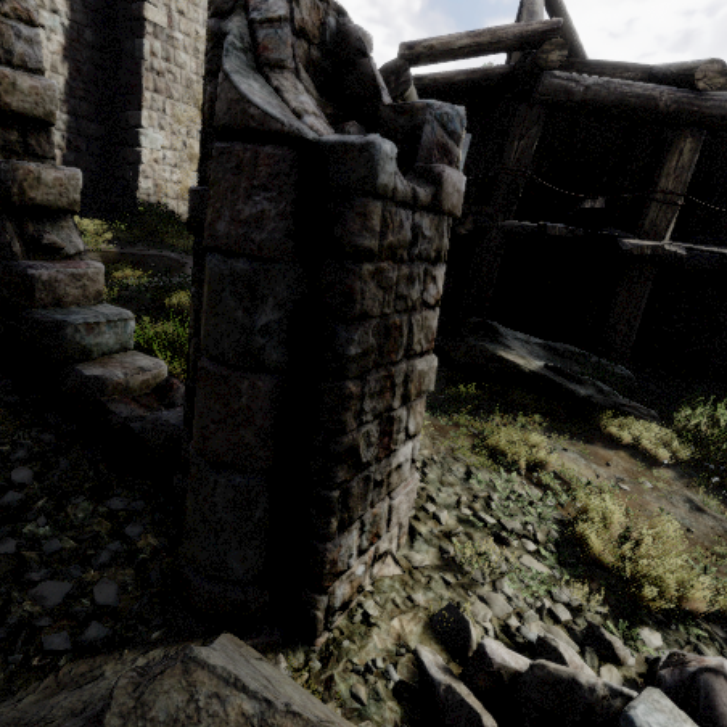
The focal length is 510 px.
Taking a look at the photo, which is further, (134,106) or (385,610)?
(134,106)

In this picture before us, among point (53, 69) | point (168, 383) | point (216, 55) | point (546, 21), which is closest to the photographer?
point (216, 55)

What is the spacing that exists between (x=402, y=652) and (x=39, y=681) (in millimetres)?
2054

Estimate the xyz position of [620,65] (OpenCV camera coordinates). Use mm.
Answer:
(4712, -5547, 9417)

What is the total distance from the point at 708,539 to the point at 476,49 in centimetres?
736

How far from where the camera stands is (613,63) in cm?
943

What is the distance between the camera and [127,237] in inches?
436

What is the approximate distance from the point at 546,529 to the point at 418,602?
172 cm

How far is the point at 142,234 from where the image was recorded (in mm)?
11517

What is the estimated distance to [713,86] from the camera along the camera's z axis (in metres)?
7.44

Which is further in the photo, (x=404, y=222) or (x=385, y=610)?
(x=385, y=610)

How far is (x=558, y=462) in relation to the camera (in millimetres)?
5784

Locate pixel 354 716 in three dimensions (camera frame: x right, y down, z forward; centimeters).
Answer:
(-6, 192, 301)

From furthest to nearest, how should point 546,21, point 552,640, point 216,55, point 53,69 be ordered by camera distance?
point 53,69
point 546,21
point 552,640
point 216,55

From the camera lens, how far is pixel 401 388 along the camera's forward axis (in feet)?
11.7

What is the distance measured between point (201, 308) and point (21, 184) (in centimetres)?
307

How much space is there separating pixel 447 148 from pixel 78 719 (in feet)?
11.9

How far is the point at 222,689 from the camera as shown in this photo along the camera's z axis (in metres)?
2.20

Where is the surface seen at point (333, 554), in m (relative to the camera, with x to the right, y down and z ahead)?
(-0.19, 1.13, 3.20)

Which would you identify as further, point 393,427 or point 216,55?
point 393,427

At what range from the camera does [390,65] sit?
309 inches

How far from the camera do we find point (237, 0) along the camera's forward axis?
109 inches

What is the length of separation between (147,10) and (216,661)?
13.7 metres
